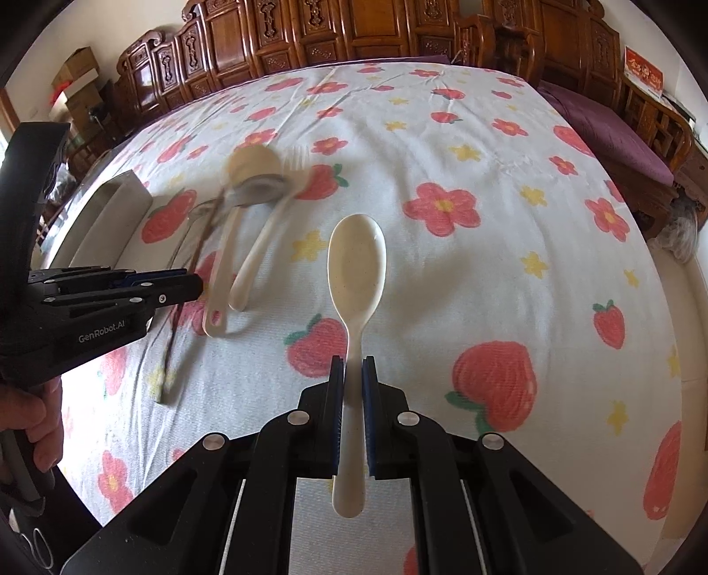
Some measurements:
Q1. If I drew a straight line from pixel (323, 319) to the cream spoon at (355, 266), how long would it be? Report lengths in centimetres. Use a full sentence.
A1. As the crow flies, pixel (323, 319) to the cream spoon at (355, 266) is 3.5 cm.

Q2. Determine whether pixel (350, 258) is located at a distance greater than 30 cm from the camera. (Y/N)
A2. N

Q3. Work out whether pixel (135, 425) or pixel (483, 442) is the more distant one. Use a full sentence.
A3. Comparing pixel (135, 425) with pixel (483, 442), the object at greater depth is pixel (135, 425).

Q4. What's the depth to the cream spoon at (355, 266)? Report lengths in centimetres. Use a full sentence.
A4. The distance between the camera and the cream spoon at (355, 266) comes out to 14.4 cm.

